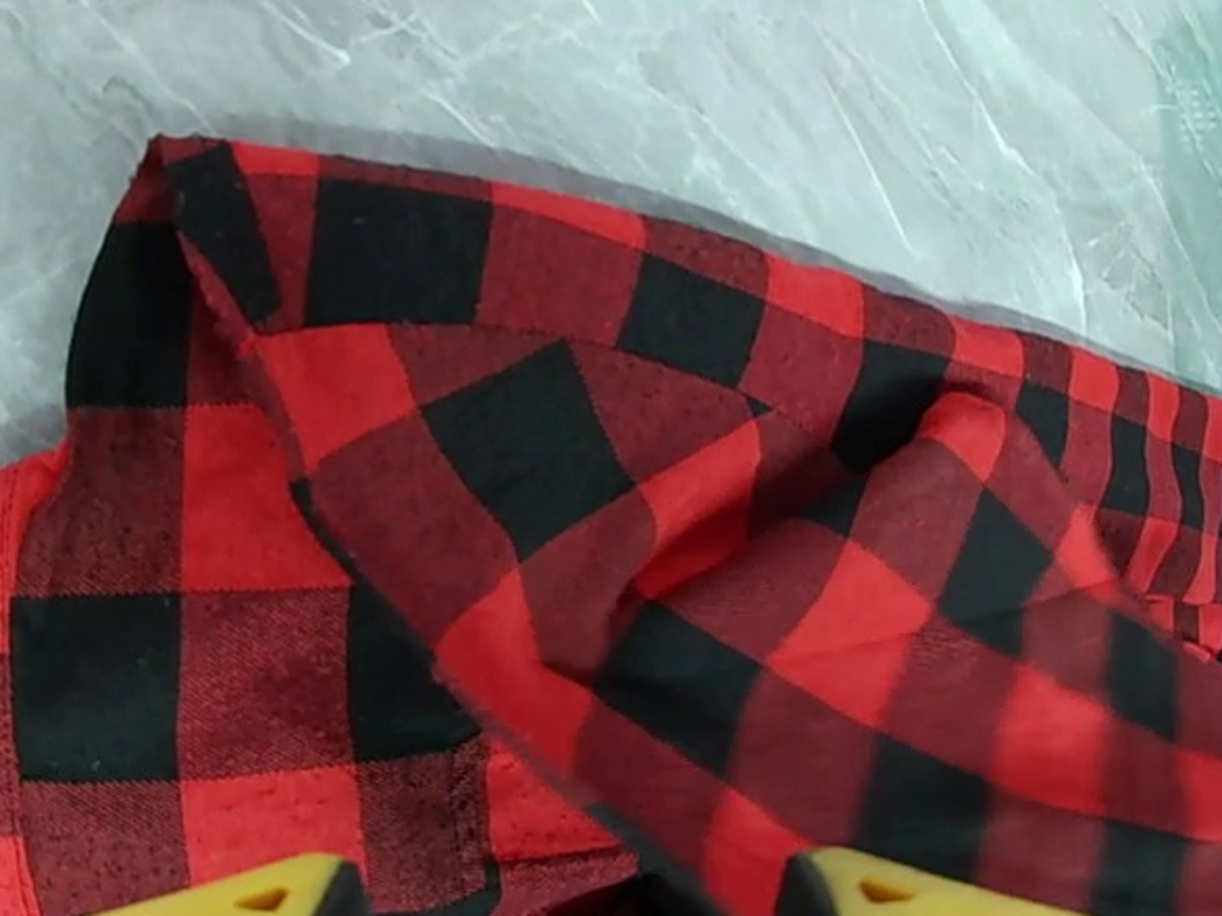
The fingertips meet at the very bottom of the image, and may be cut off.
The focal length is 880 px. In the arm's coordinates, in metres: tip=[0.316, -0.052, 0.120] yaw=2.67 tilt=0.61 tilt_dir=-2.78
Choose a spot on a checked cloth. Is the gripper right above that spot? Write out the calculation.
Checked cloth: pixel (550, 556)
Where the gripper would land: (381, 668)
Gap right in the picture ≈ 0.036 m
Gap up in the picture ≈ 0.023 m
Picture right, in the arm's axes = (cos(yaw), sin(yaw)) = (cos(2.67), sin(2.67)) = (-0.891, 0.454)
Picture up, in the arm's axes = (-sin(yaw), cos(yaw)) = (-0.454, -0.891)
Move = gap right · picture right + gap up · picture up = 0.036 · (-0.891, 0.454) + 0.023 · (-0.454, -0.891) = (-0.043, -0.004) m
Target = tip + move = (0.316, -0.052) + (-0.043, -0.004) = (0.273, -0.056) m
Length of the move = √((-0.043)² + (-0.004)²) = 0.043 m
Lined up (within 0.02 m)? 0.043 ≥ 0.02, so no
